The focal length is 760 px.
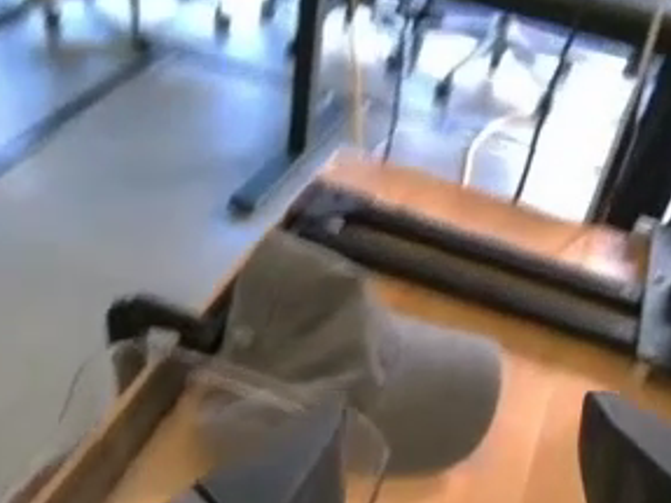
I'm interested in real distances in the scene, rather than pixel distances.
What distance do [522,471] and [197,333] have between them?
248 millimetres

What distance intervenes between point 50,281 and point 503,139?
60.34 inches

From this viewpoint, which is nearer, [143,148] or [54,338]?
[54,338]

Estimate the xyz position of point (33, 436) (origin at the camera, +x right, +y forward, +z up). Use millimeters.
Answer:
(-599, 1543, -370)

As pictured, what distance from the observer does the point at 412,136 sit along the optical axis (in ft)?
8.39

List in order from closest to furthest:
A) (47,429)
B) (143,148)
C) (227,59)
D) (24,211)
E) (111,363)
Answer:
(111,363), (47,429), (24,211), (143,148), (227,59)

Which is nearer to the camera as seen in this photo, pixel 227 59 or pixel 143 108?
pixel 143 108

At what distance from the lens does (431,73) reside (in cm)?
294.4

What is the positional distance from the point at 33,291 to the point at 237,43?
5.059ft

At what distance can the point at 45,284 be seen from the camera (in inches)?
74.62

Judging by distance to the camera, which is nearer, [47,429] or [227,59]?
[47,429]

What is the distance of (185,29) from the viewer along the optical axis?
123.03 inches

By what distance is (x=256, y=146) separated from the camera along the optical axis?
247.0cm

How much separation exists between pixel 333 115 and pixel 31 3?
134.6cm

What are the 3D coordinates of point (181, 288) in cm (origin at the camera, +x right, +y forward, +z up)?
(-37.8, 191.3, -9.5)

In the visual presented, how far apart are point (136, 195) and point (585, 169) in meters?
1.43

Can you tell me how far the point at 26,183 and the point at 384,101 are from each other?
3.952 feet

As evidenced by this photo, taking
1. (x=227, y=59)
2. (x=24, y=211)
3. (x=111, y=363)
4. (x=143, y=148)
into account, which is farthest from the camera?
(x=227, y=59)

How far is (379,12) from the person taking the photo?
3.06m

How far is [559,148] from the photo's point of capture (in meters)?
2.59

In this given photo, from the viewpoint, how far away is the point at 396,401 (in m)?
0.50

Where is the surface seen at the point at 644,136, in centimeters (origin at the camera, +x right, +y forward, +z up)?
(39.7, 94.9, 14.7)

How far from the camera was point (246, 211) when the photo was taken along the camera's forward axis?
2.17m
